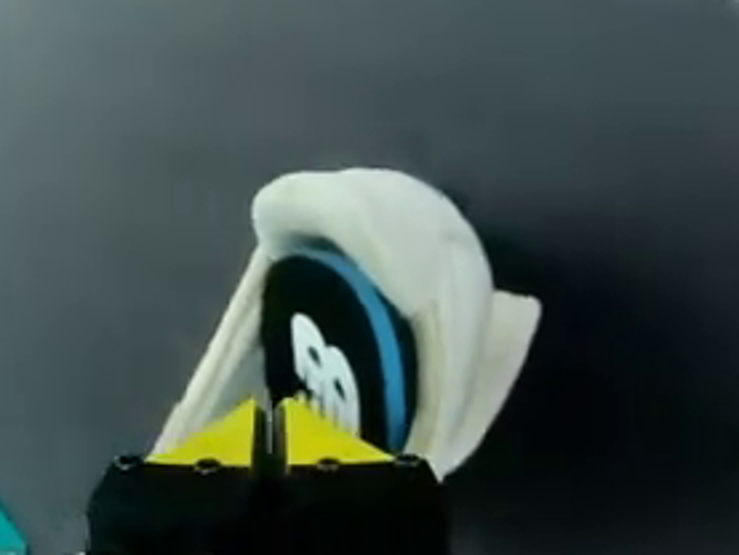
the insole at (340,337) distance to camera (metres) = 0.145
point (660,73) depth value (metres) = 0.220
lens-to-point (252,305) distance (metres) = 0.169
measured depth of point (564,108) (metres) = 0.231
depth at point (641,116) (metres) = 0.220
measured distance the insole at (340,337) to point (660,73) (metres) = 0.190
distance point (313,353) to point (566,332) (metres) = 0.113
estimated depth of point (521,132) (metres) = 0.236
